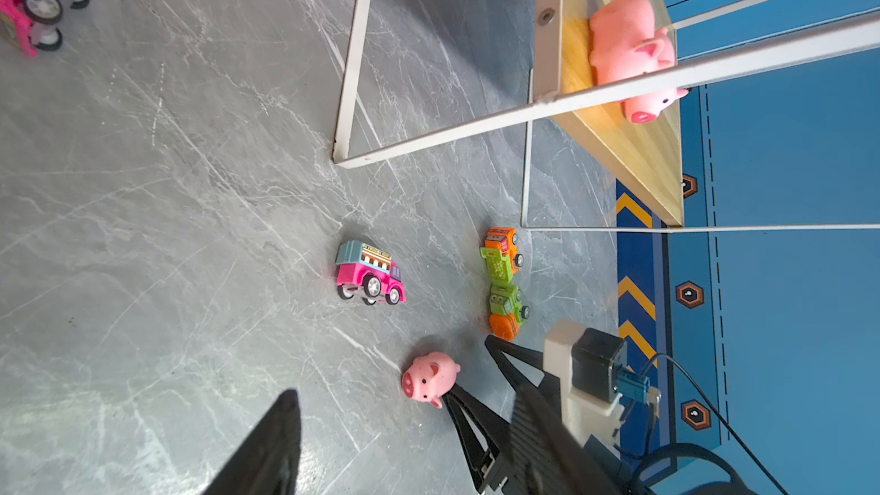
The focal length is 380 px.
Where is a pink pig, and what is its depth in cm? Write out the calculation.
Location: (429, 379)
Edge pixels: (410, 366), (450, 388)
Size in the image = √((450 - 410)² + (388 - 366)²) = 46 px
Actual size ≈ 3.9 cm
Distance from the camera = focal length · actual size / size in the image = 380 · 3.9 / 46 = 32.2 cm
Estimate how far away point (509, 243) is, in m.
0.390
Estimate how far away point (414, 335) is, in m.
0.318
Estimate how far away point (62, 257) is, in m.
0.164
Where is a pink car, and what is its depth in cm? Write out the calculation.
Location: (369, 273)
Edge pixels: (337, 273), (399, 271)
Size in the image = √((399 - 337)² + (273 - 271)²) = 62 px
Actual size ≈ 4.5 cm
Distance from the camera = focal length · actual size / size in the image = 380 · 4.5 / 62 = 27.6 cm
